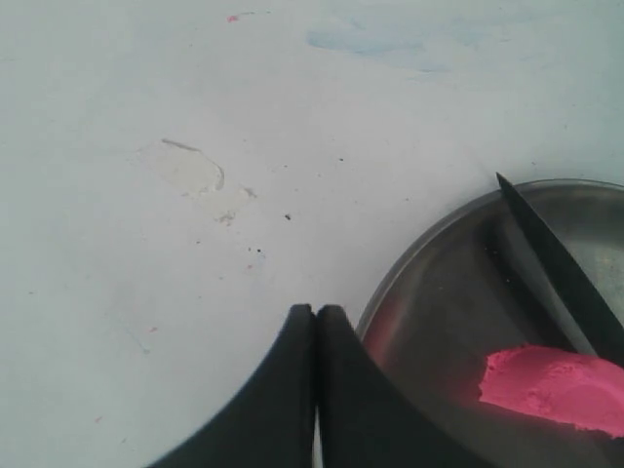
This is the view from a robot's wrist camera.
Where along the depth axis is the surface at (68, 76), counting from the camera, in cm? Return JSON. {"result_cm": 22.7}
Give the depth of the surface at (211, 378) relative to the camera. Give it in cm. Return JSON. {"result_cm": 19.4}
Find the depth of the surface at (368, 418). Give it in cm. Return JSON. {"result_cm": 7.0}
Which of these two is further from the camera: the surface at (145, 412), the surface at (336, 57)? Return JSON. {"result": "surface at (336, 57)"}
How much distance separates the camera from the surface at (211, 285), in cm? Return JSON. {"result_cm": 20.6}
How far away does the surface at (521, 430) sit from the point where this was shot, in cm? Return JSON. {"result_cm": 20.1}
